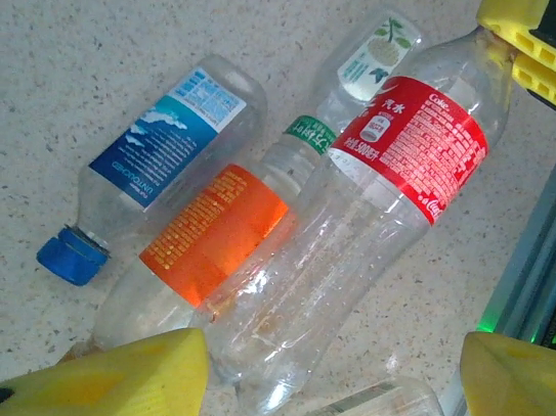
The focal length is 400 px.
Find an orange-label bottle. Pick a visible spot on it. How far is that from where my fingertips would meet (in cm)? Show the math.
Where the fingertips would meet: pixel (333, 352), depth ≈ 9.3 cm
Orange-label bottle: pixel (219, 229), depth ≈ 21.8 cm
Ahead = object depth - fingertip depth = 21.8 - 9.3 = 12.5 cm
Right of the fingertips ≈ -6.0 cm
Down from the fingertips ≈ -2.1 cm
Distance = √(ahead² + right² + down²) = √(12.5² + (-6.0)² + (-2.1)²) = 14.0 cm
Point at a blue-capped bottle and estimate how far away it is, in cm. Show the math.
Position in the image: (144, 178)
Edge pixels: (49, 270), (247, 75)
Size in the image = √((247 - 49)² + (270 - 75)²) = 278 px
Actual size ≈ 16.1 cm
Distance from the camera = focal length · actual size / size in the image = 400 · 16.1 / 278 = 23.2 cm
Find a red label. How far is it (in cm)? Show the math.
Position in the image: (413, 134)
Edge pixels: (368, 105), (466, 180)
Size in the image = √((466 - 368)² + (180 - 105)²) = 123 px
Actual size ≈ 5.7 cm
Distance from the camera = focal length · actual size / size in the image = 400 · 5.7 / 123 = 18.5 cm
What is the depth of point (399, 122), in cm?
17.3
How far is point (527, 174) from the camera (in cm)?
36.1
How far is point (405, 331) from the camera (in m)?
0.291
